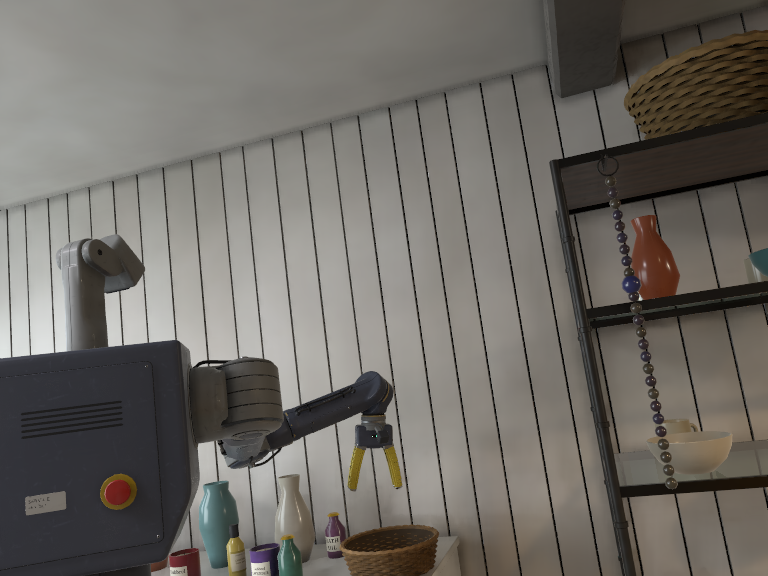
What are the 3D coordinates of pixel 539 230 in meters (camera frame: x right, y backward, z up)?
(0.477, -1.863, 0.176)

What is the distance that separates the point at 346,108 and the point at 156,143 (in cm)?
67.2

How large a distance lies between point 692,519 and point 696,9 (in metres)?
1.41

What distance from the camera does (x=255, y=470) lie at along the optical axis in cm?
204.2

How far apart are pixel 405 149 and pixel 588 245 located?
2.183ft

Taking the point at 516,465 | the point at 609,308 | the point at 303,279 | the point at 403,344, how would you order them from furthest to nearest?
the point at 303,279 → the point at 403,344 → the point at 516,465 → the point at 609,308

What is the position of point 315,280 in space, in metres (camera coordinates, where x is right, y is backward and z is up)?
(-0.232, -2.057, 0.025)

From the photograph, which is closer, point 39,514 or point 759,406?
point 39,514

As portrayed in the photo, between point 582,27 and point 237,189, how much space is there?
49.70 inches

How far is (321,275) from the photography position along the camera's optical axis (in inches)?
80.85

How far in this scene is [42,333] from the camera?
238.0 cm

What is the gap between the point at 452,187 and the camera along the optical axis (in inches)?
76.88

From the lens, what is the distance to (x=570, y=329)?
70.61 inches

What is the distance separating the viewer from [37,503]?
821 millimetres

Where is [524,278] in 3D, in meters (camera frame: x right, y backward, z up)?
(0.428, -1.852, 0.029)

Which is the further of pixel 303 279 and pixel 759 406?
pixel 303 279

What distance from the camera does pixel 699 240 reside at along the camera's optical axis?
1.72 metres

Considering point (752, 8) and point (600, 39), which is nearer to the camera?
point (600, 39)

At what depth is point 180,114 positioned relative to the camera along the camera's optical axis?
1920mm

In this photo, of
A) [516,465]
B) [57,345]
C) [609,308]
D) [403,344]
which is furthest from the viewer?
[57,345]

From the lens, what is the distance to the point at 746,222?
1.69 metres

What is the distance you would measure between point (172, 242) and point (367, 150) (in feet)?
2.65

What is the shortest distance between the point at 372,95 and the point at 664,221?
0.97 m
